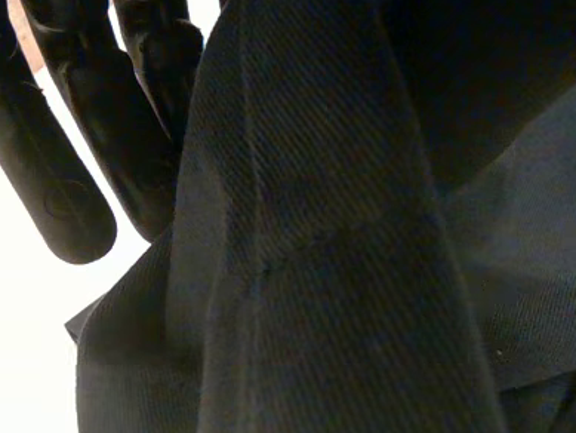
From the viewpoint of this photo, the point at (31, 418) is 399 millimeters away.
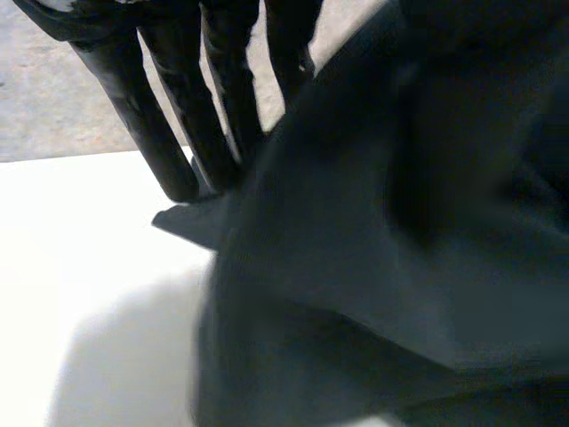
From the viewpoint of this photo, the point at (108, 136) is 516 millimeters away.
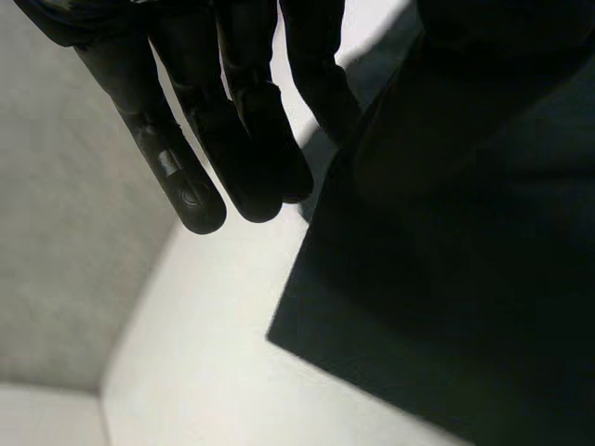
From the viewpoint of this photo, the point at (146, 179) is 649 millimeters away.
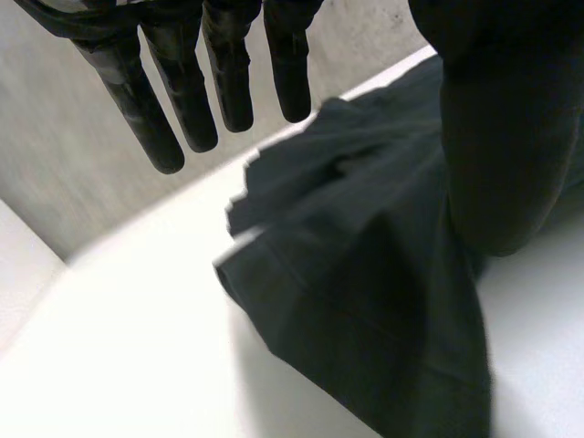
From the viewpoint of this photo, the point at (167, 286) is 467 millimeters away.
